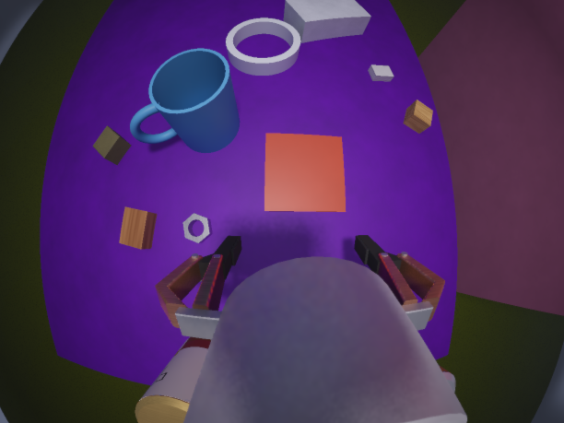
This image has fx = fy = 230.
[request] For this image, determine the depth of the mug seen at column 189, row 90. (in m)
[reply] ~0.207 m
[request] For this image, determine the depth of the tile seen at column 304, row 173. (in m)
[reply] ~0.239 m
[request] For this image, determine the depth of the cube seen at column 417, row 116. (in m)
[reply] ~0.231 m
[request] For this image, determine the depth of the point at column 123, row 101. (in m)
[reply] ~0.237 m
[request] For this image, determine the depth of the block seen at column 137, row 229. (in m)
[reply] ~0.201 m
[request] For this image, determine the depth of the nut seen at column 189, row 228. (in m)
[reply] ~0.218 m
